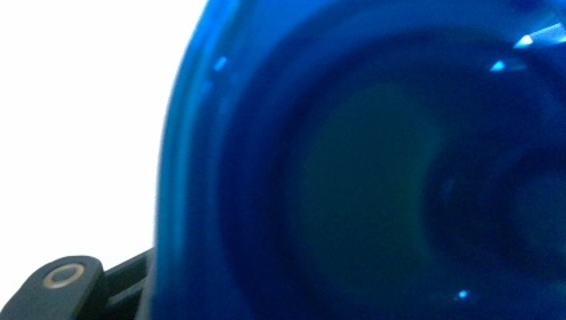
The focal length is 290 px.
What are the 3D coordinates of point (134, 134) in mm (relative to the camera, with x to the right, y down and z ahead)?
(-107, -19, 207)

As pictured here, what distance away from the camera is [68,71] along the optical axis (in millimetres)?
216

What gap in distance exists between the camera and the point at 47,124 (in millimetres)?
210

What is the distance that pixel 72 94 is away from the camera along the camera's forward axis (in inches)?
8.39

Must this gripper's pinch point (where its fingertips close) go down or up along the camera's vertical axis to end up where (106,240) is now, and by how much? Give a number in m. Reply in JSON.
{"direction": "down", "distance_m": 0.048}

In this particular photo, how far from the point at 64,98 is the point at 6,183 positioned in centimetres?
7.2

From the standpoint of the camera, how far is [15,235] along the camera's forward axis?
0.199 meters

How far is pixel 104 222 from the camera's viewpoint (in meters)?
0.199

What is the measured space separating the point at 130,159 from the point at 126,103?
1.65 inches

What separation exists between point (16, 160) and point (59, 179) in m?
0.036

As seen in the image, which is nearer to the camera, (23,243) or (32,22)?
(23,243)

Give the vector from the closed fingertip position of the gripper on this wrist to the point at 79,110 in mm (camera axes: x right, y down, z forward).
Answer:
(-159, -44, 98)

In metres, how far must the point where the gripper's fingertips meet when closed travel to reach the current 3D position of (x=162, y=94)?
0.149

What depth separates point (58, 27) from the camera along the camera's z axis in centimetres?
22.1

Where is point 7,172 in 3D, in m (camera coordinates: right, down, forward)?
(-0.197, 0.009, 0.206)

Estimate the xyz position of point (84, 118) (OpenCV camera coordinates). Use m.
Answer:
(-0.145, -0.031, 0.210)

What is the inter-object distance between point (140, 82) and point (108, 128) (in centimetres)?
4.1

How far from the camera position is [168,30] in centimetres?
21.8

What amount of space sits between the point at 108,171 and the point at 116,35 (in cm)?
10.4

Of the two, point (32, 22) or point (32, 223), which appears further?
point (32, 22)

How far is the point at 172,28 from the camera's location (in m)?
0.217

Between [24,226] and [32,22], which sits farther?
[32,22]

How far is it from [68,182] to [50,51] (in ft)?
0.337

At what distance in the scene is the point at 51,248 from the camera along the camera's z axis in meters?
0.197
